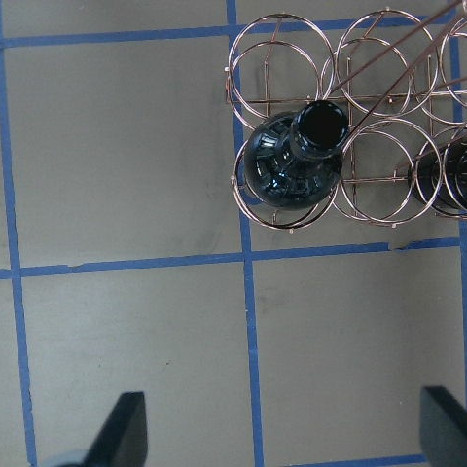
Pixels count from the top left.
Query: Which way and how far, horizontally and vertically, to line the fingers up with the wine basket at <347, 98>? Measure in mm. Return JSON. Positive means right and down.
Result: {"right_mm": 87, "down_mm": -164}
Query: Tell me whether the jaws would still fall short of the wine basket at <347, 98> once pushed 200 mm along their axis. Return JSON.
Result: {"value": true}
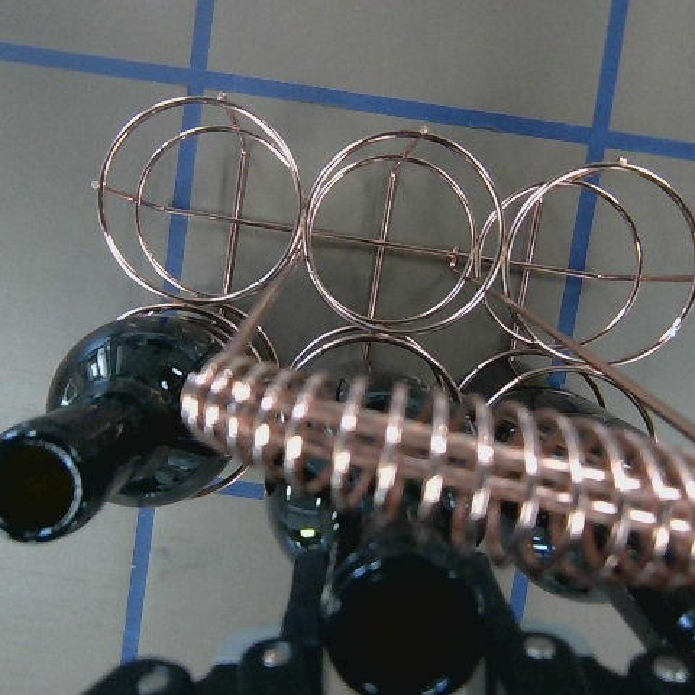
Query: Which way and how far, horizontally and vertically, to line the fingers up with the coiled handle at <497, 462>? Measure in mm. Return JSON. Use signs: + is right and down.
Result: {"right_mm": 7, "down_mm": -53}
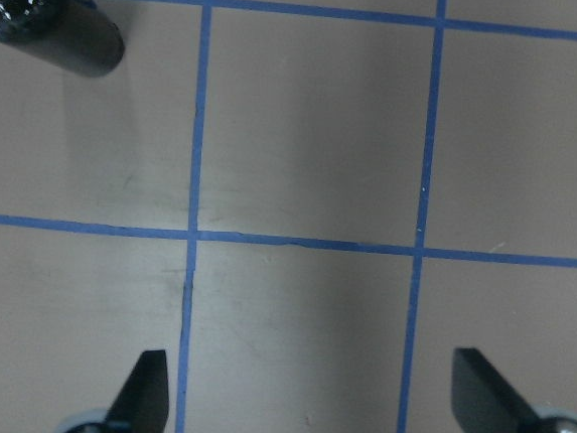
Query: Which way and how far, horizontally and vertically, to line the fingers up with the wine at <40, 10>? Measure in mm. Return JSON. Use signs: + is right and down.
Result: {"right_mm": -168, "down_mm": -164}
